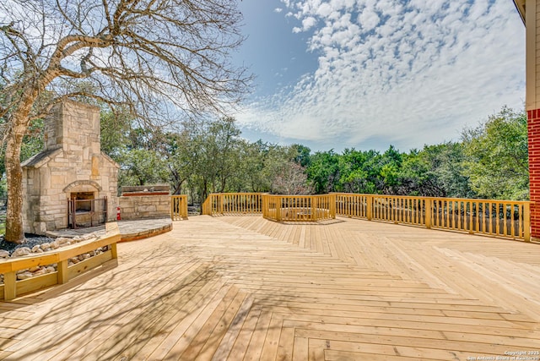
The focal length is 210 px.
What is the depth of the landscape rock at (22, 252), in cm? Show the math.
Edges: (11, 254), (31, 250)
Real size ≈ 29.2 cm
Size in pixels = √((31 - 11)² + (254 - 250)²) = 20 px
Depth = focal length · real size / size in pixels = 210 · 29.2 / 20 = 306.6 cm
